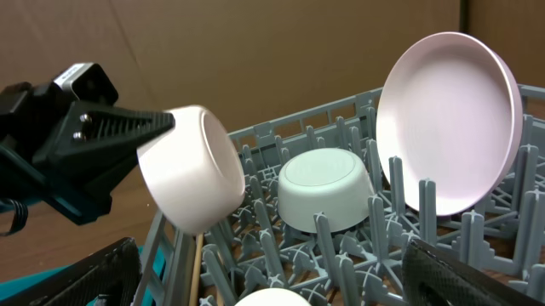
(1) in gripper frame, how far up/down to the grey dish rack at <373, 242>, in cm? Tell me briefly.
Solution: You'd move 12.7 cm down.
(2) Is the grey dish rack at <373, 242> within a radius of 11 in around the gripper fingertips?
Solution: Yes
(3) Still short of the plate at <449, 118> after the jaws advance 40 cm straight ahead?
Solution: No
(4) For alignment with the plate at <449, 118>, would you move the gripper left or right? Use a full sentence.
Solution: Relative to the end effector, the plate at <449, 118> falls on the right.
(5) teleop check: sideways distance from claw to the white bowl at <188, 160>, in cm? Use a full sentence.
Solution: The horizontal offset in the image from the tool tip to the white bowl at <188, 160> is 5.7 cm to the left.
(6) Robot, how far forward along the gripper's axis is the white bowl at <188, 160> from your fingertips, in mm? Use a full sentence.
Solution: The approach depth from the fingertips to the white bowl at <188, 160> is about 98 mm.
